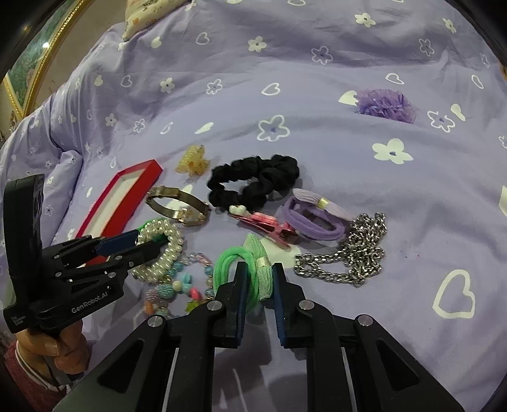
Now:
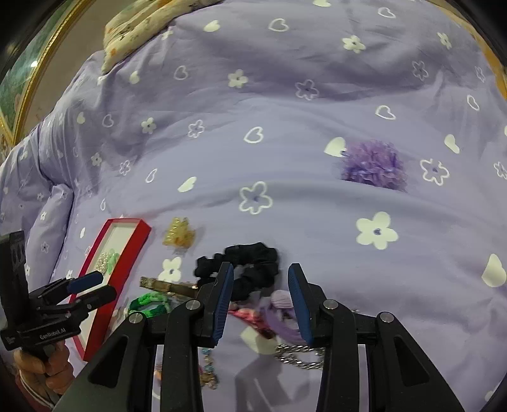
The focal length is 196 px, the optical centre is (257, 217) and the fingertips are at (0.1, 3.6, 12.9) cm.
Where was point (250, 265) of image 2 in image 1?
[269, 168]
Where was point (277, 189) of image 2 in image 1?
[295, 121]
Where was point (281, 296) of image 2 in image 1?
[302, 193]
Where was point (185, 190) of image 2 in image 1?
[202, 132]
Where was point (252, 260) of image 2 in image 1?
[271, 165]
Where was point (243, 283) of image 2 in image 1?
[262, 181]
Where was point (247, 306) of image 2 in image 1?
[263, 212]
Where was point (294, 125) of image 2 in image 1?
[310, 81]
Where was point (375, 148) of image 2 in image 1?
[385, 93]
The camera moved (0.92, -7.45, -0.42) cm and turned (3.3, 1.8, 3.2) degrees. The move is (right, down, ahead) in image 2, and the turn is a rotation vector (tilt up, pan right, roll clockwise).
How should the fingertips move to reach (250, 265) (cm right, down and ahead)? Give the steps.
In image 1: (269, 168)
Lens distortion: small
With the camera's turn undone = (269, 168) rotated by (-3.3, -1.8, -3.2) degrees = (260, 179)
Shift in y = 179 - 265 = -86 px
Pixels from centre = 179 - 217 = -38 px
Depth = (focal length * move down - pixels from centre * move ahead) / shift = (196 * (-7.45) - (-38) * (-0.42)) / (-86) = (-1460.2 - 15.96) / (-86) = -1476.16 / (-86) = 17.2 cm
Right of the camera = (x - centre x) * depth / focal length = (250 - 257) * 17.2 / 196 = -0.6 cm
Down from the camera = (y - centre y) * depth / focal length = (265 - 217) * 17.2 / 196 = 4.2 cm
From the fingertips = (right, down, depth) - fingertips = (-0.6, 4.2, 17.2) - (0.1, 3.6, 12.9) = (-0.7, 0.6, 4.3) cm
Between the fingers? no
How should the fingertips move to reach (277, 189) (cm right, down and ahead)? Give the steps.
In image 1: (295, 121)
Lens distortion: too large to triangulate
Depth: about 22.6 cm
Right of the camera = (x - centre x) * depth / focal length = (277 - 257) * 22.6 / 196 = 2.3 cm
Down from the camera = (y - centre y) * depth / focal length = (189 - 217) * 22.6 / 196 = -3.2 cm
From the fingertips = (right, down, depth) - fingertips = (2.3, -3.2, 22.6) - (0.1, 3.6, 12.9) = (2.2, -6.8, 9.7) cm
Between the fingers? no
